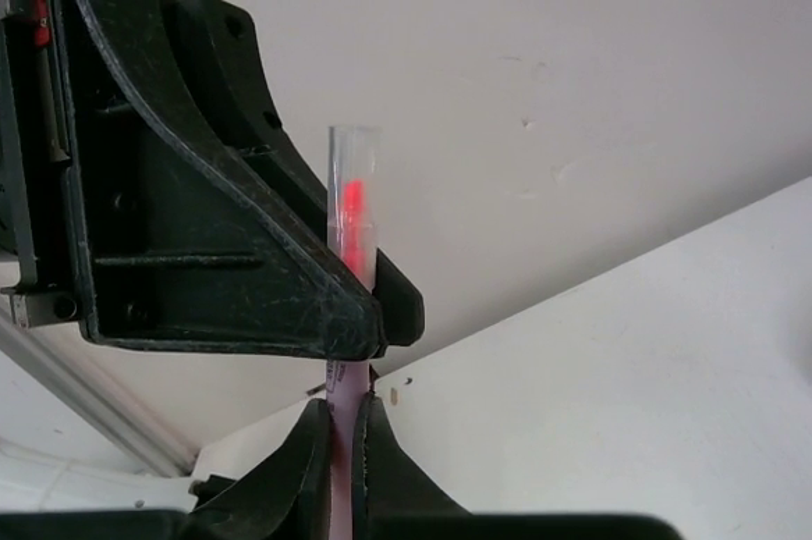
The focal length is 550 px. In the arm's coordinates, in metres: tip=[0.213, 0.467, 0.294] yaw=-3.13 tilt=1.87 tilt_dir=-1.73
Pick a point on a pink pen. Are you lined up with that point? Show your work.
Pink pen: pixel (353, 145)
Where the gripper would land if lowered straight down: (349, 408)
Error right in the picture ≈ 0.033 m
Error up in the picture ≈ 0.021 m
Picture right, in the arm's axes = (cos(yaw), sin(yaw)) = (cos(-3.13), sin(-3.13)) = (-1.000, -0.012)
Picture up, in the arm's axes = (-sin(yaw), cos(yaw)) = (0.012, -1.000)
Move = error right * picture right + error up * picture up = 0.033 * (-1.000, -0.012) + 0.021 * (0.012, -1.000) = (-0.033, -0.021) m
New position = tip + move = (0.213, 0.467) + (-0.033, -0.021) = (0.180, 0.446) m
Distance to move = sqrt((-0.033)^2 + (-0.021)^2) = 0.039 m
Lined up (within 0.02 m)? 0.039 >= 0.02, so no
